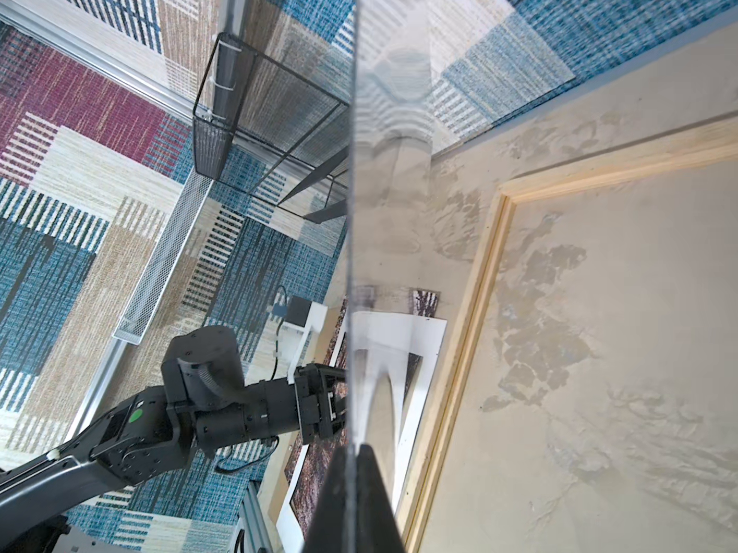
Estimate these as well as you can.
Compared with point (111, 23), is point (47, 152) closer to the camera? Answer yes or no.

no

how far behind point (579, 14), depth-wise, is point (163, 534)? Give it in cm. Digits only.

42.3

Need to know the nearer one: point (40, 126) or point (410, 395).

point (410, 395)

